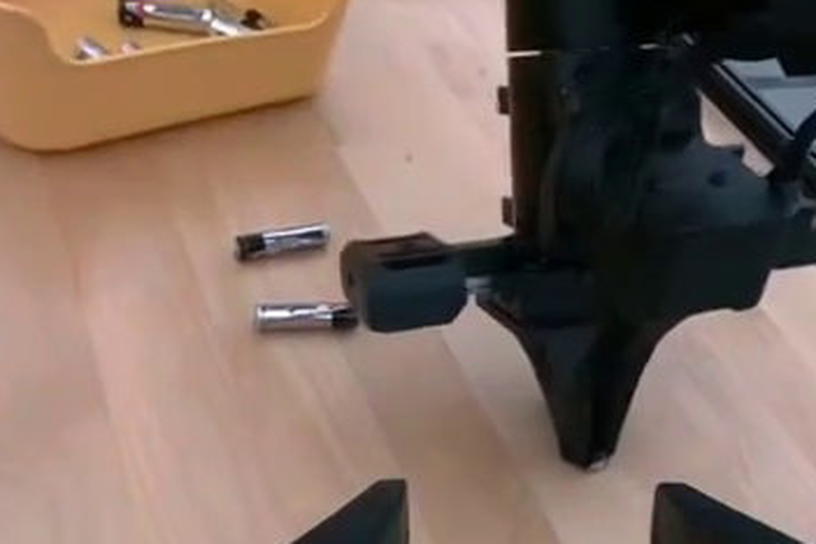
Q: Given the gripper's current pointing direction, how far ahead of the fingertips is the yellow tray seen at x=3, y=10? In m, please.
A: 0.207m
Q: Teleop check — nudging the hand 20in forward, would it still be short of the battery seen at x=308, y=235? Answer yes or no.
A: no
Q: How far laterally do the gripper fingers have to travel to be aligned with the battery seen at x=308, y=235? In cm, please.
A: 8.3cm left
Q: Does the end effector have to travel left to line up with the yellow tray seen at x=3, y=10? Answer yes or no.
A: yes
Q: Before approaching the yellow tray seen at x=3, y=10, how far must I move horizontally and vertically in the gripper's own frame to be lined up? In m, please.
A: 0.181m left, then 0.086m up
